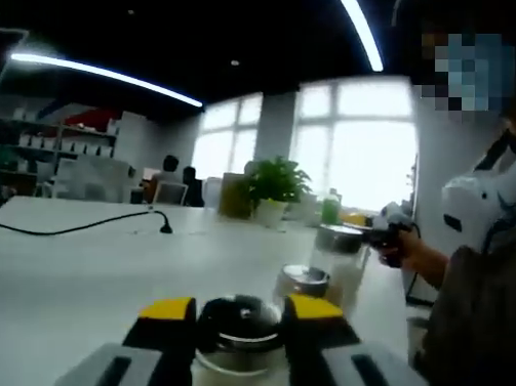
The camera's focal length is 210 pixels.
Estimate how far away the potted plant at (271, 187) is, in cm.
117.4
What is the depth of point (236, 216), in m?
1.250
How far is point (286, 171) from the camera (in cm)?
113.1
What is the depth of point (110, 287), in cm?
23.0
